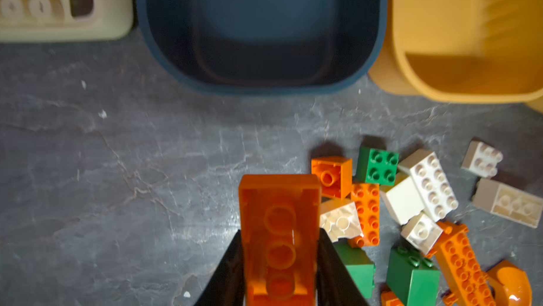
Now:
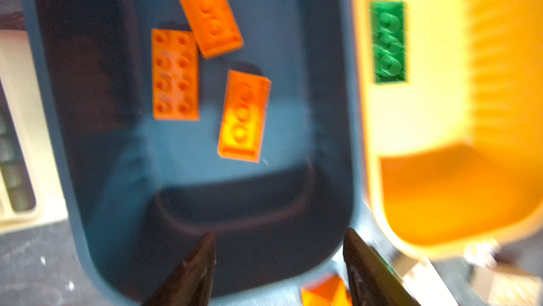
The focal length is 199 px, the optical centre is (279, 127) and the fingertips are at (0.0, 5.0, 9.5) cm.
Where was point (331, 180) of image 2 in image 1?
[353, 32]
